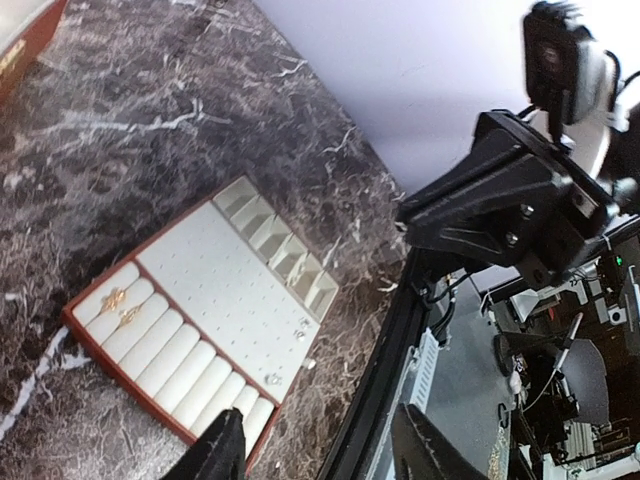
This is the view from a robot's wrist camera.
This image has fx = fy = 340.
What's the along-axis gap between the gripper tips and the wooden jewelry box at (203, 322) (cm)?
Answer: 11.8 centimeters
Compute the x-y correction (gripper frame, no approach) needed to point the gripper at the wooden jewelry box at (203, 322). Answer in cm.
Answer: left by 7.7 centimeters and down by 5.4 centimeters
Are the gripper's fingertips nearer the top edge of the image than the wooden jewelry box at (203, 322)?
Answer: no
